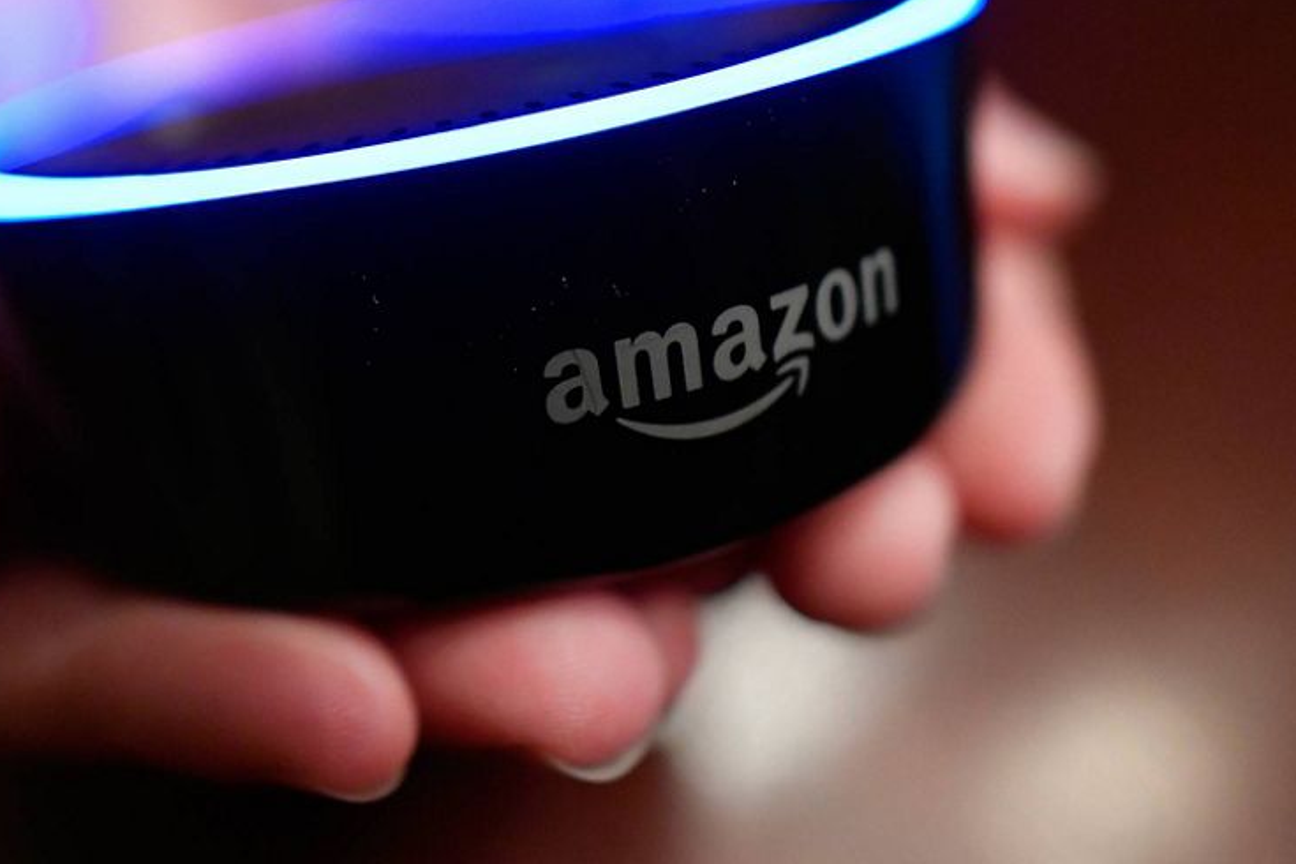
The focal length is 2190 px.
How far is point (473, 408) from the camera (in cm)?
16.4
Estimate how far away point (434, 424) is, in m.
0.16
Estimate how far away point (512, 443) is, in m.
0.17
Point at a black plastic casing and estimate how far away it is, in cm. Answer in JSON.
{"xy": [461, 334], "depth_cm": 16.2}
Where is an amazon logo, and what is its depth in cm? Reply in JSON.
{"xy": [729, 357], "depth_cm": 16.7}
